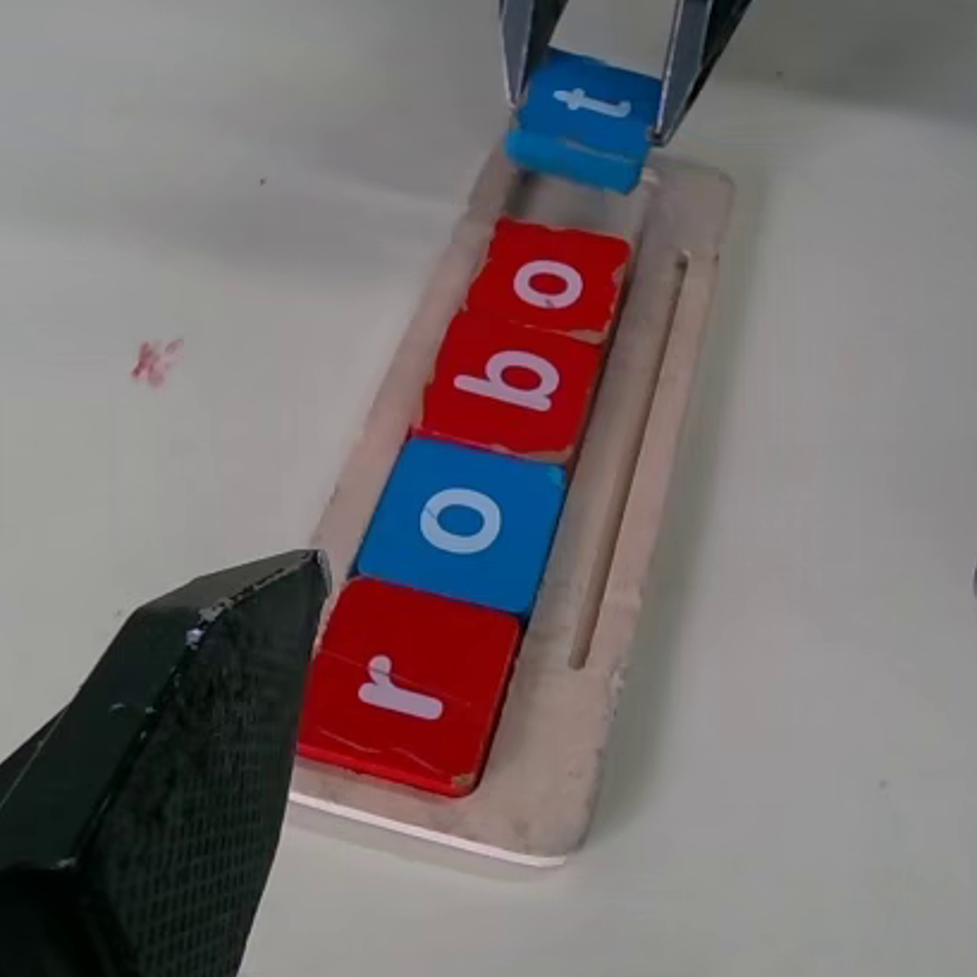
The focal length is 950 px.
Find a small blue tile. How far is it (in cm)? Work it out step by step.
Position in the image: (462, 524)
Edge pixels: (381, 500), (550, 544)
Apparent size = sqrt((550 - 381)^2 + (544 - 500)^2) = 175 px
Real size ≈ 3.1 cm
Distance = focal length * real size / apparent size = 950 * 3.1 / 175 = 16.8 cm
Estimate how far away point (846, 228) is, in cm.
22.4
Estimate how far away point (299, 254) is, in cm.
20.6
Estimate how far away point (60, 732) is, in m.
0.06
